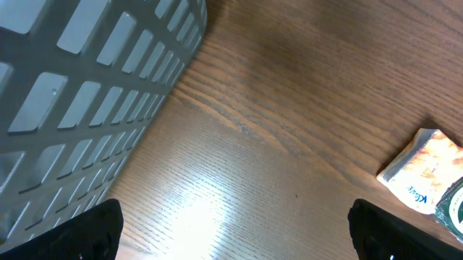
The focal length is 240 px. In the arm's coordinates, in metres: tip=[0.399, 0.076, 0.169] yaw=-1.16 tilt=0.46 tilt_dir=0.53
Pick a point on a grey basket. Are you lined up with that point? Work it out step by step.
Grey basket: pixel (97, 53)
Spot straight below the gripper: (241, 159)
Error right in the picture ≈ -0.068 m
Error up in the picture ≈ 0.071 m
Picture right, in the arm's axes = (cos(yaw), sin(yaw)) = (cos(-1.16), sin(-1.16)) = (0.399, -0.917)
Picture up, in the arm's axes = (-sin(yaw), cos(yaw)) = (0.917, 0.399)
Move = error right * picture right + error up * picture up = -0.068 * (0.399, -0.917) + 0.071 * (0.917, 0.399) = (0.038, 0.091) m
Target = tip + move = (0.399, 0.076) + (0.038, 0.091) = (0.437, 0.167) m
Length of the move = sqrt(0.038^2 + 0.091^2) = 0.099 m
Lined up (within 0.02 m)? 0.099 >= 0.02, so no
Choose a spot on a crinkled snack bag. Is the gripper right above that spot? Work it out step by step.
Crinkled snack bag: pixel (425, 170)
Spot straight below the gripper: (241, 159)
Error right in the picture ≈ 0.185 m
Error up in the picture ≈ -0.003 m
Picture right, in the arm's axes = (cos(yaw), sin(yaw)) = (cos(-1.16), sin(-1.16)) = (0.399, -0.917)
Picture up, in the arm's axes = (-sin(yaw), cos(yaw)) = (0.917, 0.399)
Move = error right * picture right + error up * picture up = 0.185 * (0.399, -0.917) + (-0.003) * (0.917, 0.399) = (0.071, -0.171) m
Target = tip + move = (0.399, 0.076) + (0.071, -0.171) = (0.470, -0.095) m
Length of the move = sqrt(0.071^2 + (-0.171)^2) = 0.185 m
Lined up (within 0.02 m)? 0.185 >= 0.02, so no
